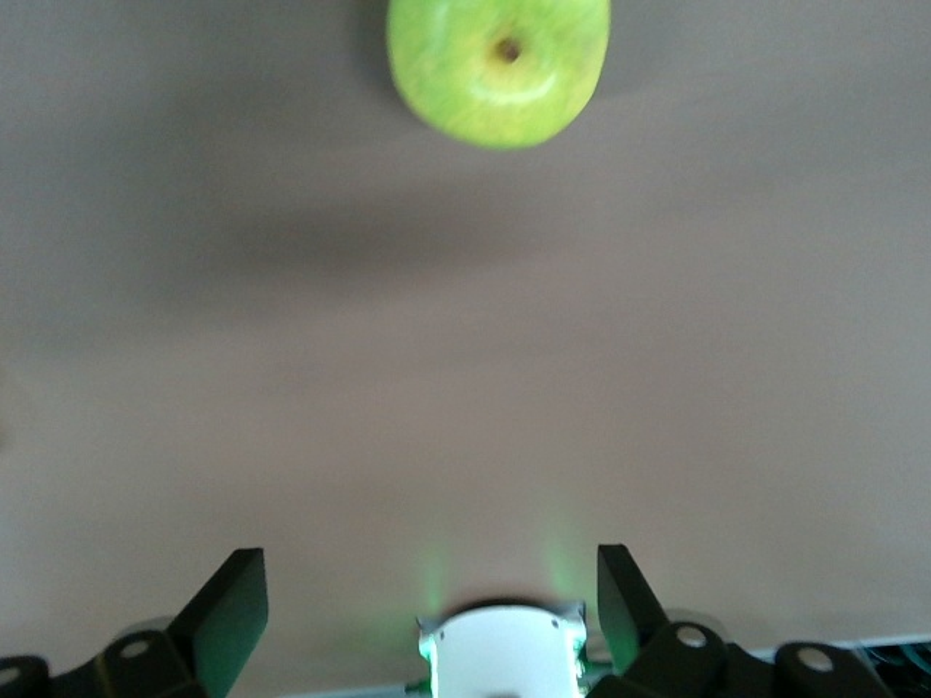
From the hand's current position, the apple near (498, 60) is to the right.
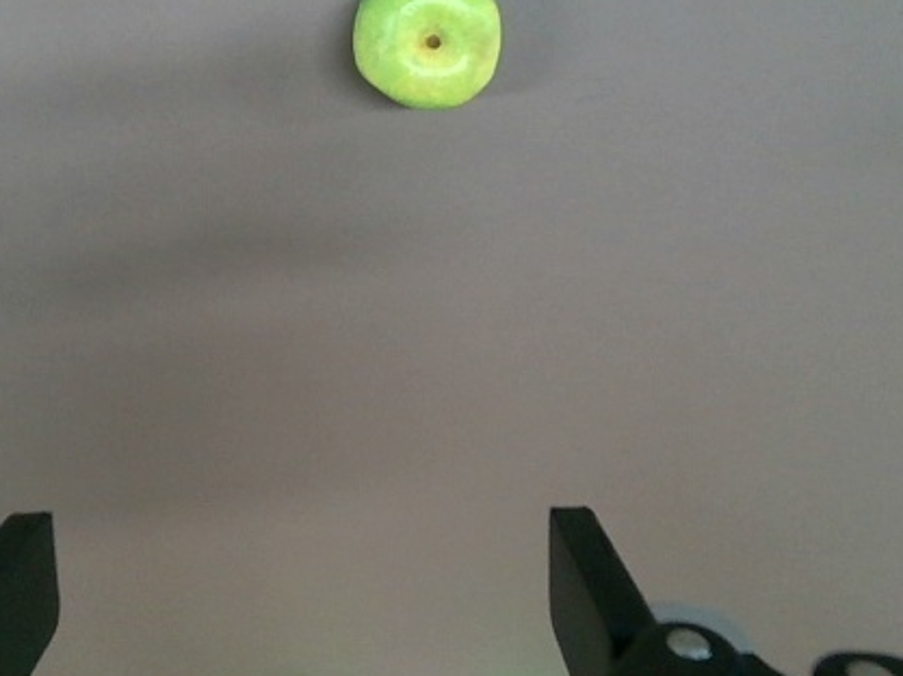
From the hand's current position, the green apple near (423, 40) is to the right.
